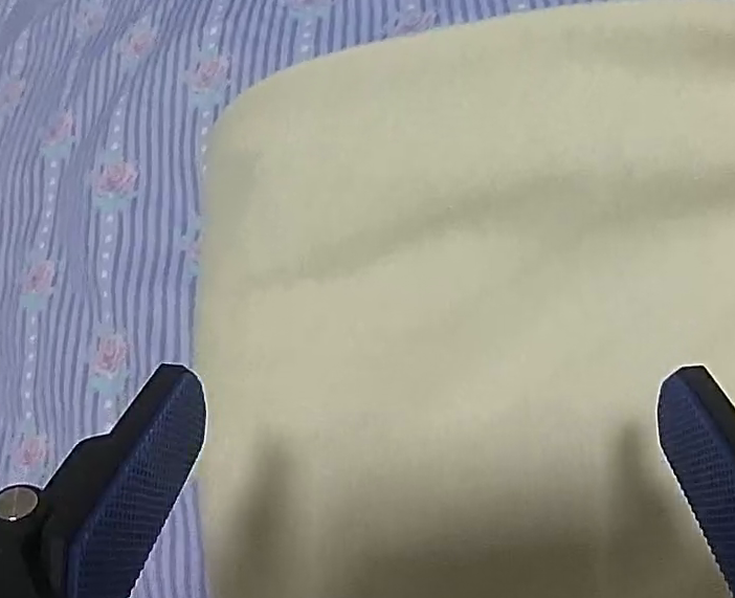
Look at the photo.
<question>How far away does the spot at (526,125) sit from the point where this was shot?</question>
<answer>Approx. 7.4 in.</answer>
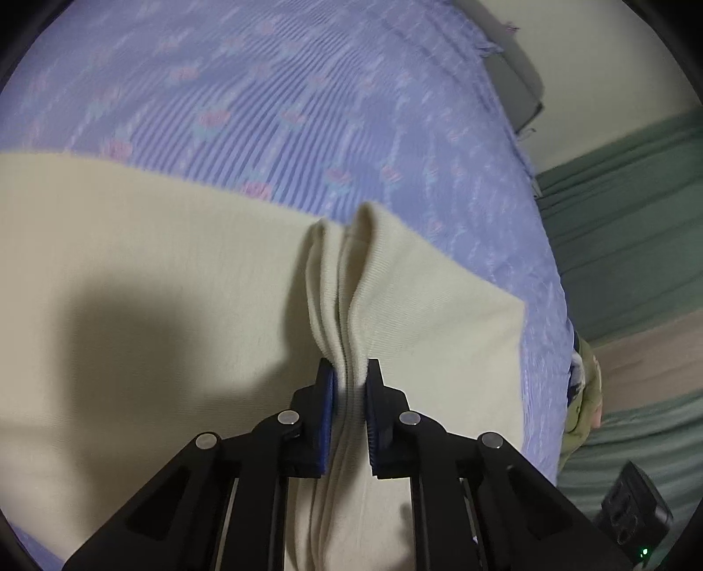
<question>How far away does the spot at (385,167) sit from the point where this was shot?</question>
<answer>Approx. 9.0 in.</answer>
